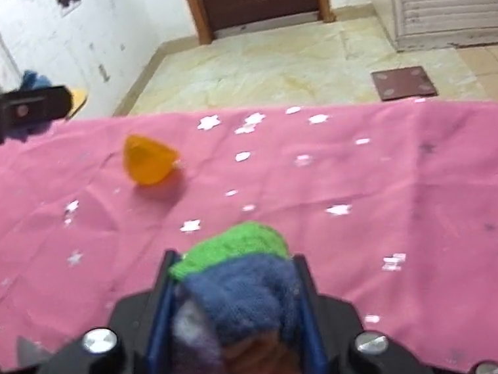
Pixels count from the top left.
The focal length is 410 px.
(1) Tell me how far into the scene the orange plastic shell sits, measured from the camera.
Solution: approximately 0.289 metres
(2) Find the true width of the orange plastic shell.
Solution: approximately 0.042 metres
